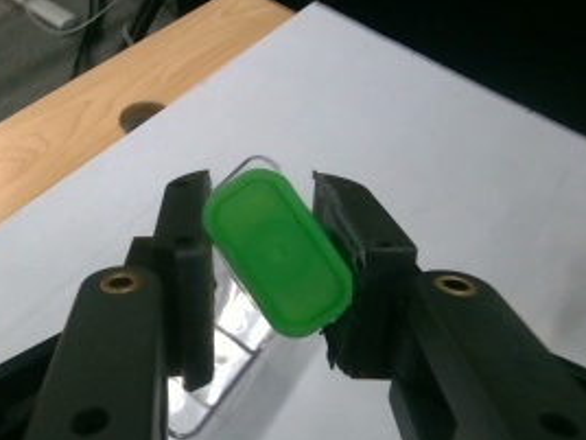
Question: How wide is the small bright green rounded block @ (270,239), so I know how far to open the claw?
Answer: About 1.8 centimeters across.

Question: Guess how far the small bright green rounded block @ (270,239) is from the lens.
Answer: The depth is 8.7 centimeters.

